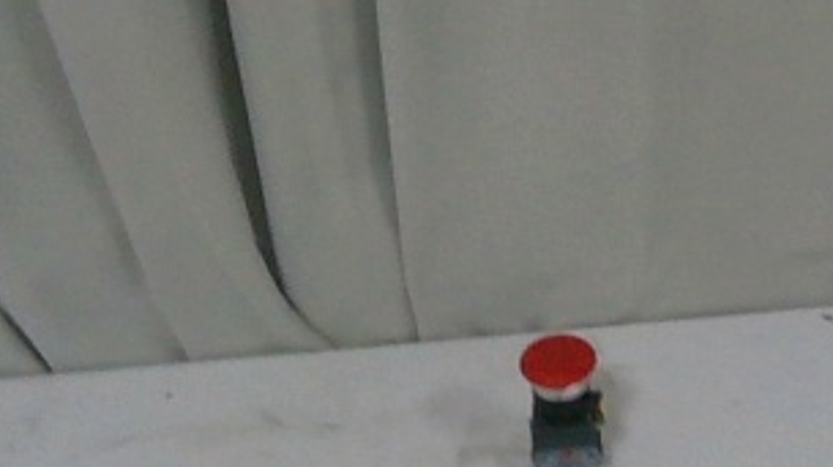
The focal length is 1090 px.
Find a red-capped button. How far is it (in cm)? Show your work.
Position in the image: (555, 361)
Edges: (524, 371), (593, 354)
Apparent size = √((593 - 524)² + (371 - 354)²) = 71 px
Actual size ≈ 3.4 cm
Depth = focal length × actual size / apparent size = 1090 × 3.4 / 71 = 52.2 cm
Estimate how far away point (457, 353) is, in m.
0.654
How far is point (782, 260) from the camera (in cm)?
62.1
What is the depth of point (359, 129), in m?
0.542
